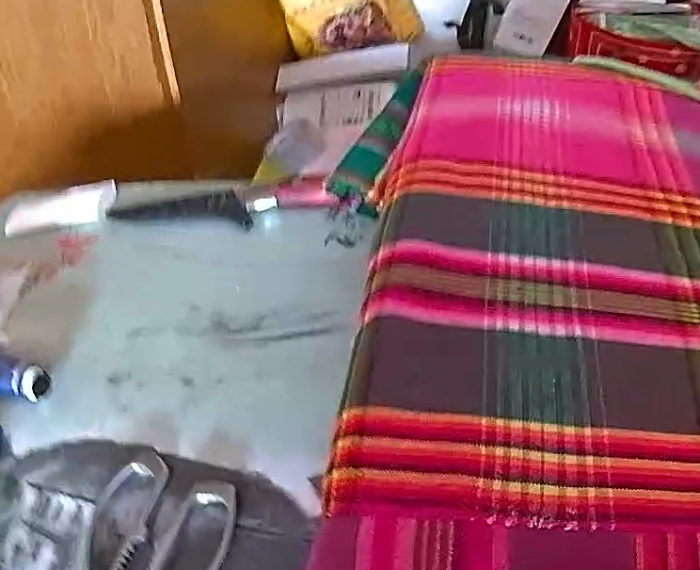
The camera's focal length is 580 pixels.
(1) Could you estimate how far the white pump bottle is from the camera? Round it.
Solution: I don't see the white pump bottle anywhere in the frame.
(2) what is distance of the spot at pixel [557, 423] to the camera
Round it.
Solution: Looks like 6 inches.
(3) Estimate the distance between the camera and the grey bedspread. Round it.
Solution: I can't spot any grey bedspread.
